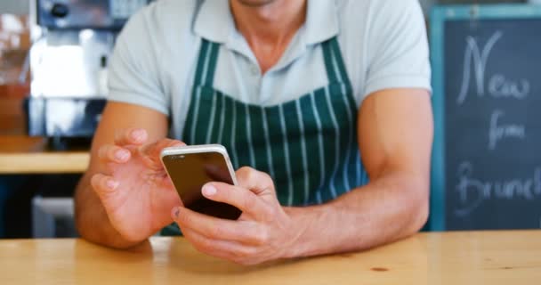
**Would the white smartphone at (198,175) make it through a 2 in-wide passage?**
nope

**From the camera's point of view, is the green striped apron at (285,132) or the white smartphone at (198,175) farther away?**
the green striped apron

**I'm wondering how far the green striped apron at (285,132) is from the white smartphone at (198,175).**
0.630 m

